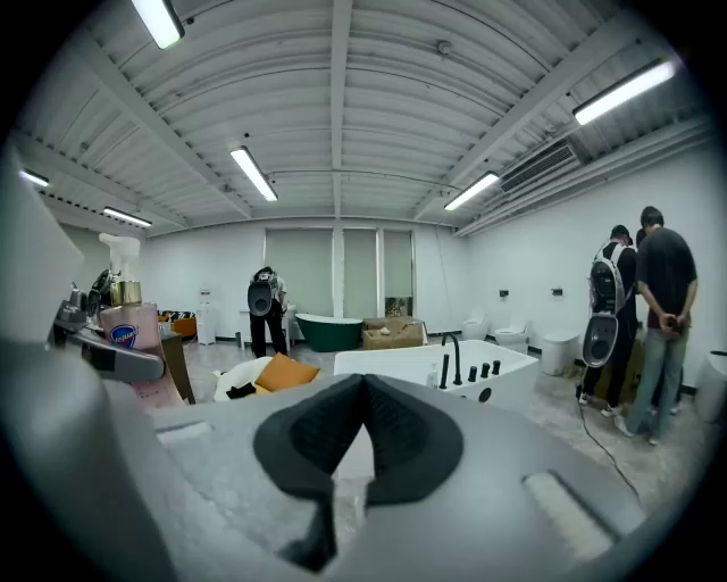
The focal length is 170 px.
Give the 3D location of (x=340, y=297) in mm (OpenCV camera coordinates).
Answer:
(-532, 138, 3637)

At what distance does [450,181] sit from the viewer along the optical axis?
2164 millimetres

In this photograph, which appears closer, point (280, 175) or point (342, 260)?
point (280, 175)

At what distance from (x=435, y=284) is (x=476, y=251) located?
4.388 ft

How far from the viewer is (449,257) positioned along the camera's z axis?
3927 mm

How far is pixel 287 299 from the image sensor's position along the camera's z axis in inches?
139.10

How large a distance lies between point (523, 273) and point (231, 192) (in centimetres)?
541.7

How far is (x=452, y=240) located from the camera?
12.987 feet

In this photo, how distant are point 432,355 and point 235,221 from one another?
4.206 metres

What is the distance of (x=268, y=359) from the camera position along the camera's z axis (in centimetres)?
156.6

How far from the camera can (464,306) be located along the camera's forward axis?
393.2cm

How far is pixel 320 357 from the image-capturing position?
8.876ft

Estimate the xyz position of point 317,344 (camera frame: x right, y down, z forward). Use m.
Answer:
(-0.842, 0.959, 2.909)

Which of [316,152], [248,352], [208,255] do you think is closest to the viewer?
[316,152]

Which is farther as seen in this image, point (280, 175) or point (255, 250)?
point (255, 250)

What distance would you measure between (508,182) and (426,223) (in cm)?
211.7

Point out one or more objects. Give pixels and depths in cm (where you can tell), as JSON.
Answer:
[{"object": "bottle", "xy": [126, 331]}, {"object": "bathtub", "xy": [420, 365], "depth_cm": 146.2}]

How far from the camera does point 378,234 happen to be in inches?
148.66
